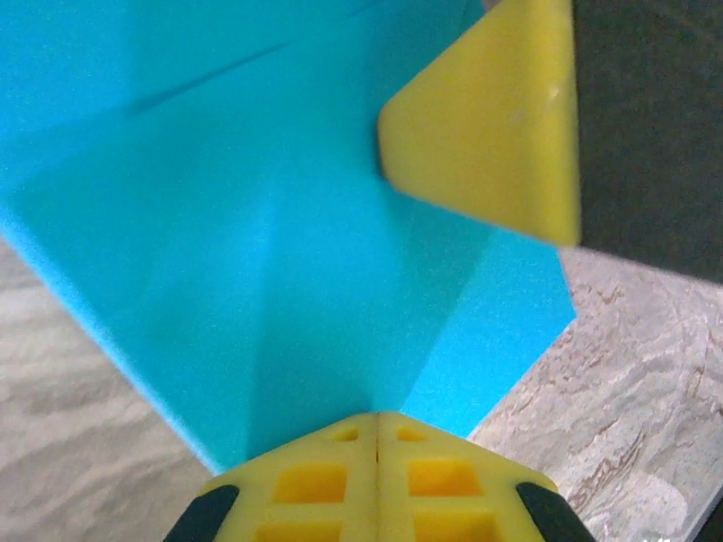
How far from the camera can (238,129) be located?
0.07 m

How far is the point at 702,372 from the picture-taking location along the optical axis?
0.635 feet

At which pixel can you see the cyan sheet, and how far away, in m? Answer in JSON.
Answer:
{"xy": [284, 250], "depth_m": 0.077}

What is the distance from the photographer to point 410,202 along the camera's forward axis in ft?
0.30

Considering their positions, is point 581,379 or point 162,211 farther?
point 581,379

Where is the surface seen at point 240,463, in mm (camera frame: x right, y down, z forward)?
(-23, 34, 79)

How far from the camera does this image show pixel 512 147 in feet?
0.19

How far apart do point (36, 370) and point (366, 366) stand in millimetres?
55

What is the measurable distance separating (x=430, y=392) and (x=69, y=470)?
6.9 centimetres

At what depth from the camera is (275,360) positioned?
7.9cm

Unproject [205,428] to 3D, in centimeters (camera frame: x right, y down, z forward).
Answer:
(-2.7, 2.7, 7.5)

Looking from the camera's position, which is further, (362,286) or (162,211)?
(362,286)

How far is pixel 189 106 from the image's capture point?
0.216 ft

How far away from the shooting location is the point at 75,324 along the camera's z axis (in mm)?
63

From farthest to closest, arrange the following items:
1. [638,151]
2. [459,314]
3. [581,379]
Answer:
[581,379] > [459,314] > [638,151]

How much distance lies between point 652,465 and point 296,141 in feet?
0.63

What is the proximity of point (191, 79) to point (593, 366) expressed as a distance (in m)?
0.14

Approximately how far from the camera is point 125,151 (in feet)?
0.20
